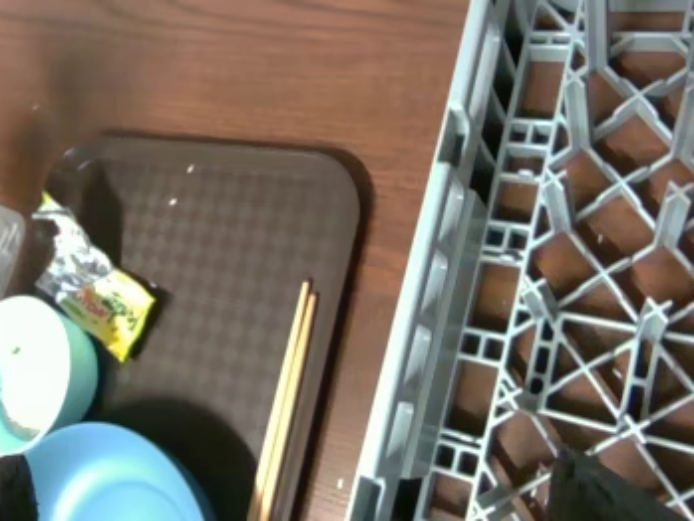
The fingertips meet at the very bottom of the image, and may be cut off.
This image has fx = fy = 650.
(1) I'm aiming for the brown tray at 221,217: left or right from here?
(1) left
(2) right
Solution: (1)
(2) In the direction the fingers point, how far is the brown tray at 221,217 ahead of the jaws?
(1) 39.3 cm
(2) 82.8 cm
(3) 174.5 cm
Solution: (1)
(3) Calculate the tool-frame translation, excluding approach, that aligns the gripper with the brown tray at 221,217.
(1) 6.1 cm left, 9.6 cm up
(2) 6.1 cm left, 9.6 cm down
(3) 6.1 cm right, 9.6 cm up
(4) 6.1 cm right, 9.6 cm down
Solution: (2)
